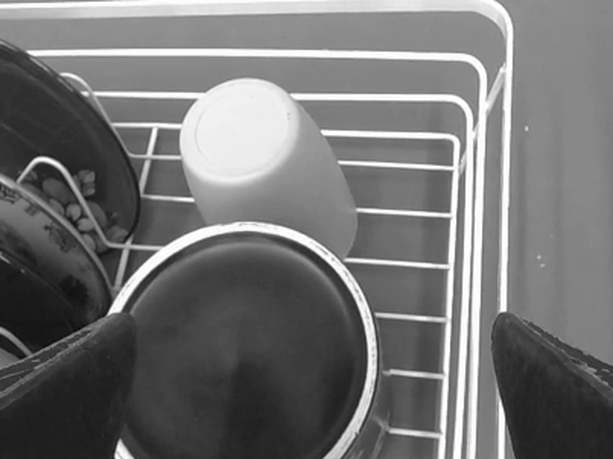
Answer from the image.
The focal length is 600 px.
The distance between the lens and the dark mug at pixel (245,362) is 19.7 centimeters.
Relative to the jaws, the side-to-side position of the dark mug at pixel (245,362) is 2.4 centimeters left.
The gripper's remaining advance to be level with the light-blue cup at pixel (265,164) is 9.3 centimeters.
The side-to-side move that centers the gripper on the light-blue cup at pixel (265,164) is 2.1 centimeters left.
